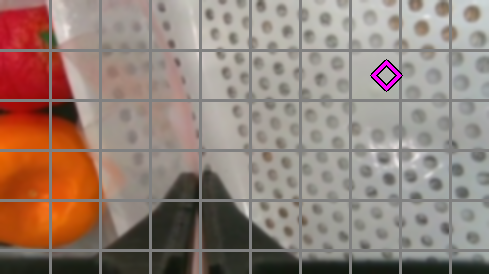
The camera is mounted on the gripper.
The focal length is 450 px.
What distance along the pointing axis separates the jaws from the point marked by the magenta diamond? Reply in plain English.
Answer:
About 3.3 in, forward only.
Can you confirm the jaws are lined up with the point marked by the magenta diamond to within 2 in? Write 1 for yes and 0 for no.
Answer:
0
